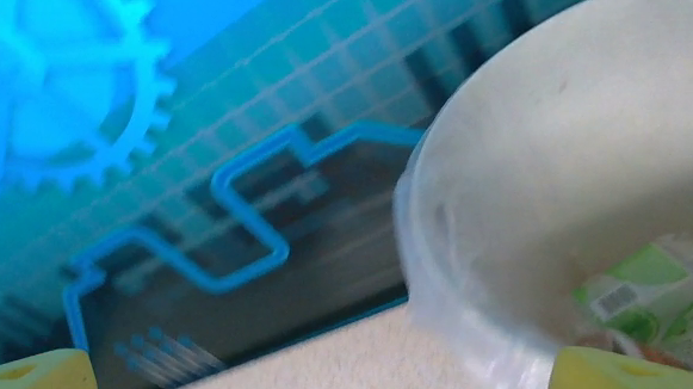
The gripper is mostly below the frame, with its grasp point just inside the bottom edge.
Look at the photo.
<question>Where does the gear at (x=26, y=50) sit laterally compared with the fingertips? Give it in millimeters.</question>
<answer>From here, 243 millimeters to the left.</answer>
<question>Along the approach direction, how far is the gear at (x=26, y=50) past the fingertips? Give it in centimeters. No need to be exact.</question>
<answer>About 33 centimeters, forward only.</answer>
